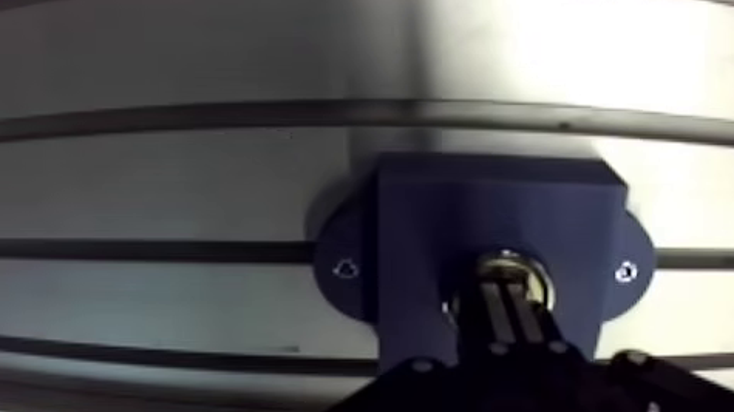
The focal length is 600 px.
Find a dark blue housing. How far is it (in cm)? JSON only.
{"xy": [493, 210], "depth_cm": 17.2}
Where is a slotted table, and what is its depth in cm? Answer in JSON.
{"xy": [130, 172], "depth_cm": 19.3}
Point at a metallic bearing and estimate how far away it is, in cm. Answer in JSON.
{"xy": [538, 283], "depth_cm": 17.5}
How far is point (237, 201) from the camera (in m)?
0.20
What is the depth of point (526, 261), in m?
0.17
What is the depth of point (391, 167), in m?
0.17
